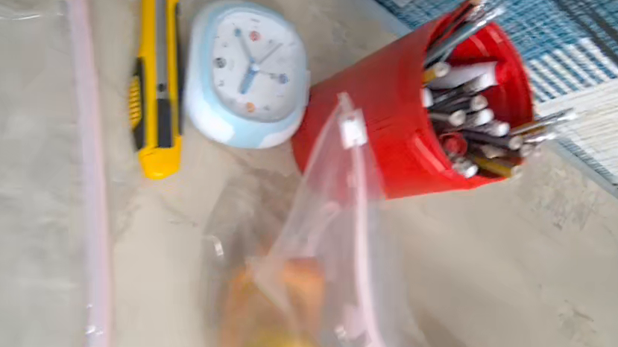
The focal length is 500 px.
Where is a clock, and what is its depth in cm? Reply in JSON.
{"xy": [244, 99], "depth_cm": 36.9}
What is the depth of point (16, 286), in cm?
30.0
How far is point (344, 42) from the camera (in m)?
0.464
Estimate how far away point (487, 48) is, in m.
0.334
